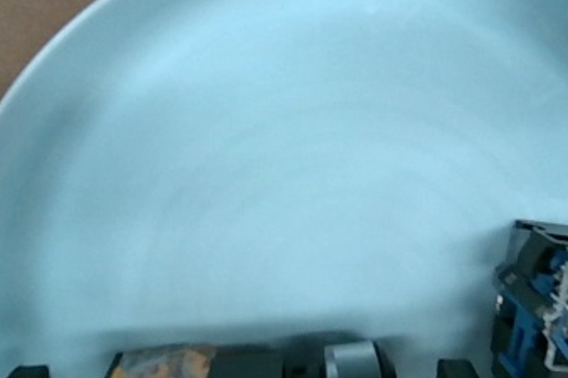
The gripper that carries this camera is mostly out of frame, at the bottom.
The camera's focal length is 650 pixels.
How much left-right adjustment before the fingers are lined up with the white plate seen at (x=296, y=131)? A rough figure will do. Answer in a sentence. The side offset from the fingertips to the white plate works out to 12mm right.
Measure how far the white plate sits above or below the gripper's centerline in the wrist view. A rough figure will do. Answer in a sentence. The TCP, moving up or down in the tool frame to center on the white plate, needs to go 62mm up.
